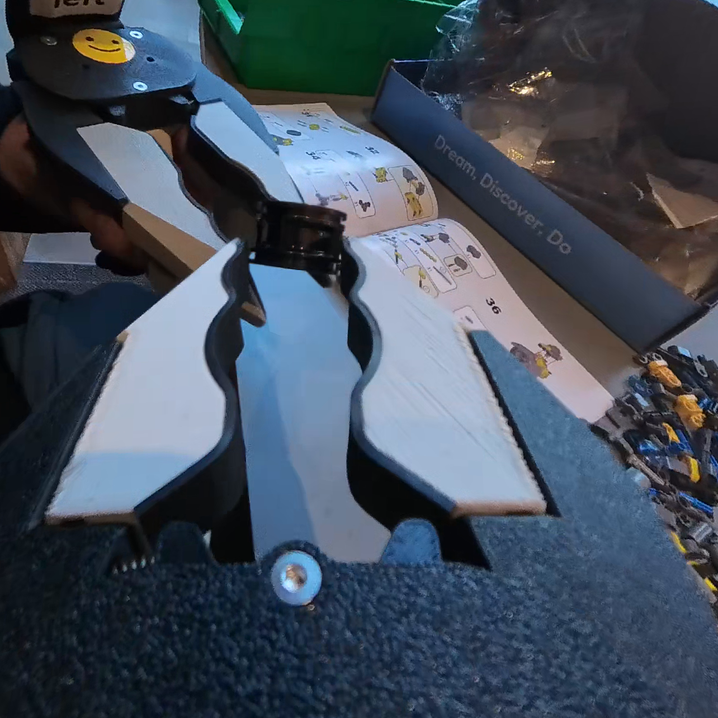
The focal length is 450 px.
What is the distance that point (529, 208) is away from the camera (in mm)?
362

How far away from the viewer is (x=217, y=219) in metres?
0.21

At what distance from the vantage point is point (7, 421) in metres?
0.23

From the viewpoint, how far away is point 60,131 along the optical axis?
14.2 cm

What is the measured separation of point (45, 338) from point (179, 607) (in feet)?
1.08

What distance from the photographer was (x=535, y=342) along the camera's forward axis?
1.075 ft

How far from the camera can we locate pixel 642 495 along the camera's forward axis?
3.00 inches

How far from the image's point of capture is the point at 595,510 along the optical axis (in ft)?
0.24

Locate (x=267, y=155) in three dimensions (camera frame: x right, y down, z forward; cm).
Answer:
(-4.1, -9.1, 18.3)

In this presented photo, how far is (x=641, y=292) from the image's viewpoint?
33.7 centimetres

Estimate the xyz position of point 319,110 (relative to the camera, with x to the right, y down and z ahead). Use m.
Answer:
(-0.042, -0.250, 0.412)

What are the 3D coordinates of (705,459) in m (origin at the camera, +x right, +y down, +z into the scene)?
(0.201, 0.053, 0.314)

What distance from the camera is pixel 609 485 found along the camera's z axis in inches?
2.99

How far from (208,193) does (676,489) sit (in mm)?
304
